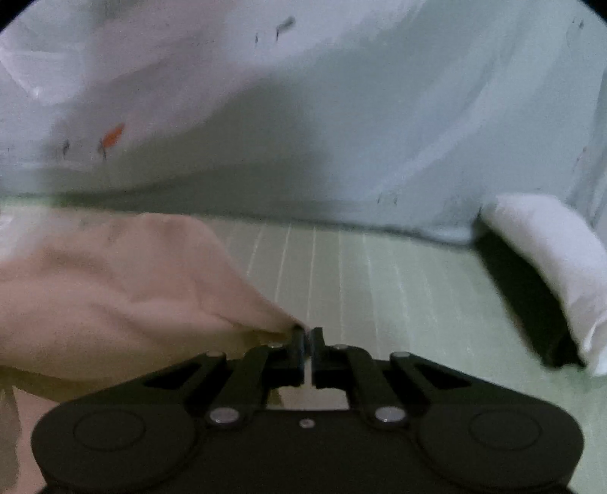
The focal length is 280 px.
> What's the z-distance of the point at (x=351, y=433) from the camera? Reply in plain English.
In camera coordinates, the point at (x=351, y=433) has a depth of 0.049 metres.
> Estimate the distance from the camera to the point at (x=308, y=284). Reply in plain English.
The distance between the lens and the point at (x=308, y=284) is 0.349 metres.
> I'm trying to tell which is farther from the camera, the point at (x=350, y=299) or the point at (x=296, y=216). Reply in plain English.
Between the point at (x=350, y=299) and the point at (x=296, y=216), the greater distance from the camera belongs to the point at (x=296, y=216).
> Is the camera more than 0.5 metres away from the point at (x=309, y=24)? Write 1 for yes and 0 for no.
0
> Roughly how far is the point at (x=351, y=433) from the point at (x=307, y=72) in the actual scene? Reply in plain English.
The estimated distance from the point at (x=307, y=72) to the point at (x=351, y=433) is 0.368 metres.
